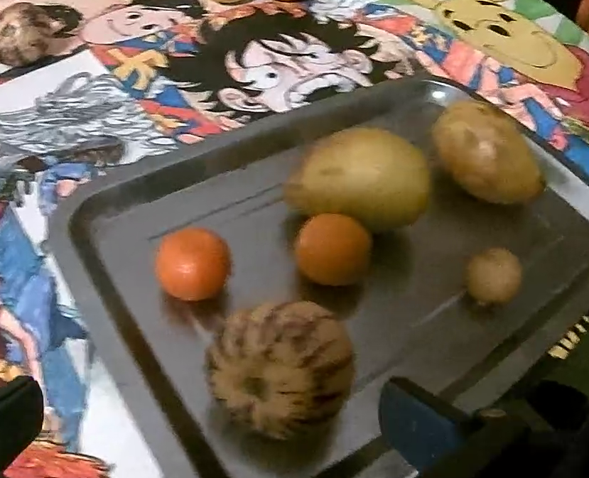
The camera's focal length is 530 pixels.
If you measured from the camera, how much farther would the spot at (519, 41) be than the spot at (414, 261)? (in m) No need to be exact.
0.21 m

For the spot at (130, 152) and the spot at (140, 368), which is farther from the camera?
the spot at (130, 152)

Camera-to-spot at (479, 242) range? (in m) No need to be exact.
0.29 m

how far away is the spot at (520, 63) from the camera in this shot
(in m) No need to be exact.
0.45 m

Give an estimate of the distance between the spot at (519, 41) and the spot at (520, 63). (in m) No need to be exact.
0.06 m

